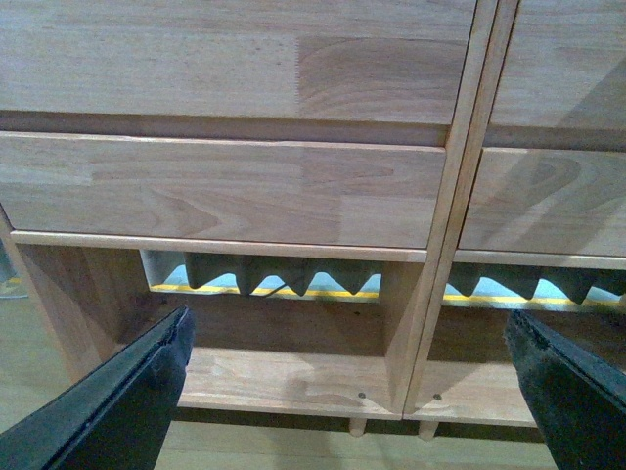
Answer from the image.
Seen from the camera, of the point at <308, 206> and the point at <391, 55> the further one is the point at <308, 206>.
In this image, the depth of the drawer fronts located at <226, 191> is roughly 0.458 m.
The image puts the point at <512, 136> at a depth of 0.415 m.
Measured from the camera, the point at <111, 301> is 0.766 m away.
In this image, the depth of the point at <233, 187> is roughly 0.455 m.
